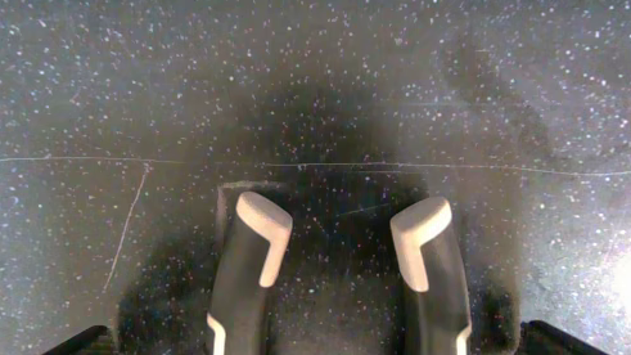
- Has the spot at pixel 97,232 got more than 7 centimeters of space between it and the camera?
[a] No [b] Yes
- [b] Yes
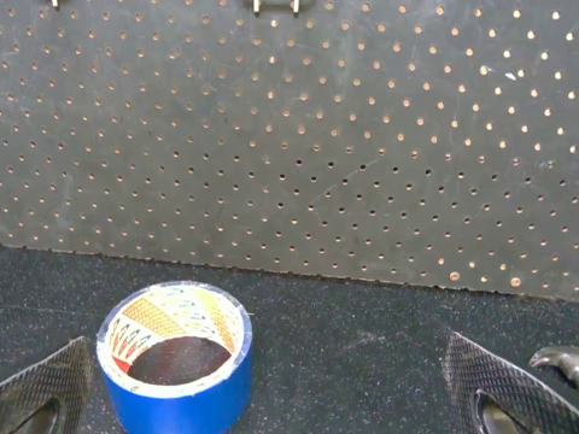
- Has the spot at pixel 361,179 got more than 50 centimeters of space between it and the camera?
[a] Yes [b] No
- [b] No
